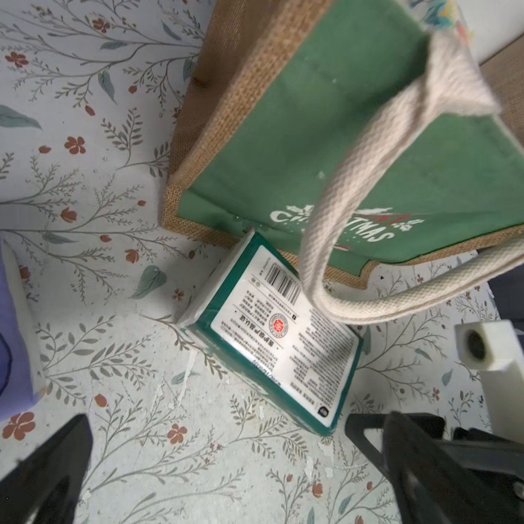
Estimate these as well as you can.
How much left-right adjustment before the fingers are lined up with the dark green-and-white pack @ [276, 336] (mm)? Just the number. Use signs: + is right.
Answer:
30
Ignoring left-right and up-down, how far ahead of the fingers along the tool axis is the dark green-and-white pack @ [276, 336] (mm)? Just the number.
Answer:
112
